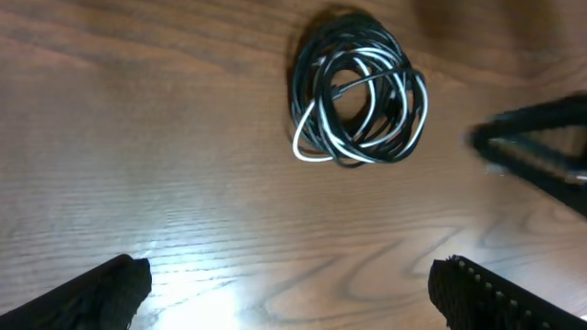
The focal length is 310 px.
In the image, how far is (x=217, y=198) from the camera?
26.1cm

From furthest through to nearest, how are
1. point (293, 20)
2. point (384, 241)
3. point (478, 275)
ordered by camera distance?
point (384, 241)
point (293, 20)
point (478, 275)

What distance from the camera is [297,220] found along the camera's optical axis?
0.983 feet

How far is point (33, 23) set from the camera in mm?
190

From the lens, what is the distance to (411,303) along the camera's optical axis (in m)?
0.395

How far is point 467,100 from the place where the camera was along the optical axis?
0.370 metres

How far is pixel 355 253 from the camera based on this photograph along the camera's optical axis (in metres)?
0.338

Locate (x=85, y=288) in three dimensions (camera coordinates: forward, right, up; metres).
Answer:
(0.072, -0.049, -0.029)

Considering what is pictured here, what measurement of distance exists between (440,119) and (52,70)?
36.2cm

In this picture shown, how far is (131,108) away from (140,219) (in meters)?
0.084

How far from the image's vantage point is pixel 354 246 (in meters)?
0.336

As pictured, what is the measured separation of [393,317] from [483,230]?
179mm

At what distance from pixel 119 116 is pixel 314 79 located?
154 millimetres

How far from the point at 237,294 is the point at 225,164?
0.123m

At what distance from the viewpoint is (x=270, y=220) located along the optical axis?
28.7cm

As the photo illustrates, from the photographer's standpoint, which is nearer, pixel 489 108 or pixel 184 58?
pixel 184 58

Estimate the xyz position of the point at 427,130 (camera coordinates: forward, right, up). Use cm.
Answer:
(35.1, 15.2, 3.9)

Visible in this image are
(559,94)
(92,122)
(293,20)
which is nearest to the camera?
(92,122)

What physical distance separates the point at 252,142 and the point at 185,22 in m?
0.104

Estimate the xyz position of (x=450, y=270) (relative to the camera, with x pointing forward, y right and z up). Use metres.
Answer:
(0.092, 0.047, -0.031)

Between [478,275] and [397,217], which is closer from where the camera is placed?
[478,275]

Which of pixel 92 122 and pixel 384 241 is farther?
pixel 384 241

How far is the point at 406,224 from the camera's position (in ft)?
1.196
